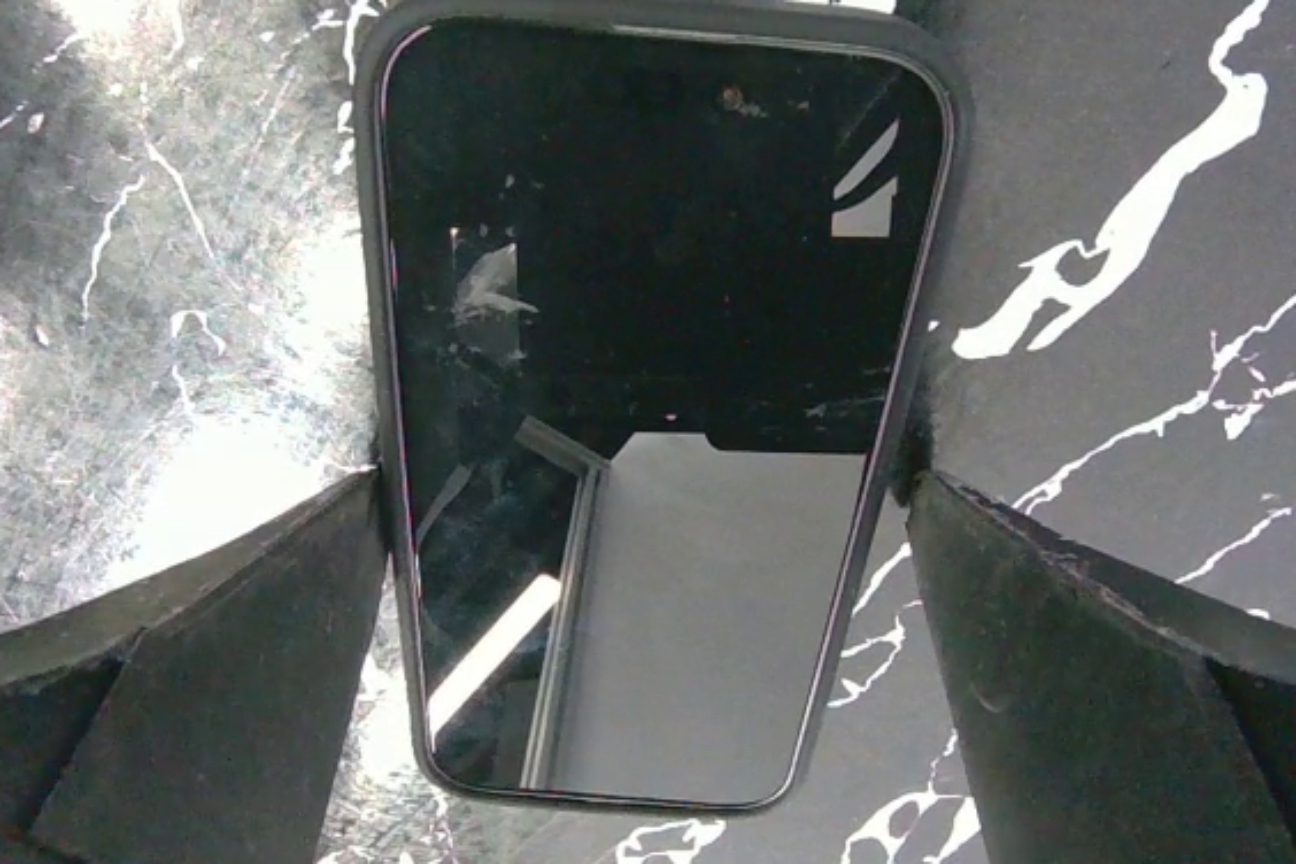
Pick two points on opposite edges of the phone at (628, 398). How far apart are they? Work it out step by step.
Real size ~ 7.6 cm
Edge pixels: (374, 374), (903, 424)
Size in the image = sqrt((903 - 374)**2 + (424 - 374)**2) = 531 px
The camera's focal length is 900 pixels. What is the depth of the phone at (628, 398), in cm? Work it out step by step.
Depth = focal length * real size / size in the image = 900 * 7.6 / 531 = 12.9 cm
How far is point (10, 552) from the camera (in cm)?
15.9
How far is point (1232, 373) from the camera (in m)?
0.138
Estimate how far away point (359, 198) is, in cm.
11.8
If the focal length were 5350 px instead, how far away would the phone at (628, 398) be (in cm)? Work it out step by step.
Depth = focal length * real size / size in the image = 5350 * 7.6 / 531 = 76.6 cm
